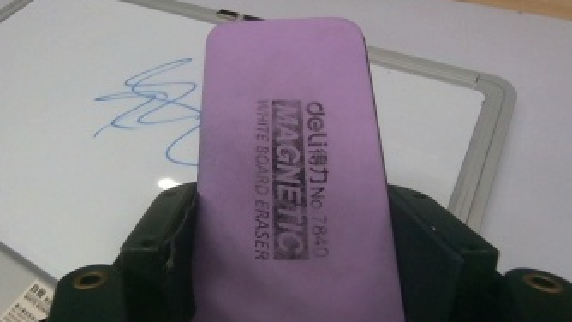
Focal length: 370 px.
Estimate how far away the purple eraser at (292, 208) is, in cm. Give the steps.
True size ~ 4.5 cm
Opposite edges: (199, 208), (387, 208)
Size in the image = 387 - 199 = 188 px
Distance = focal length * true size / size in the image = 370 * 4.5 / 188 = 8.9 cm
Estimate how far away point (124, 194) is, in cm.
22.9
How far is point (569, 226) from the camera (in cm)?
19.5
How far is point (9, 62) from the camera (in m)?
0.319
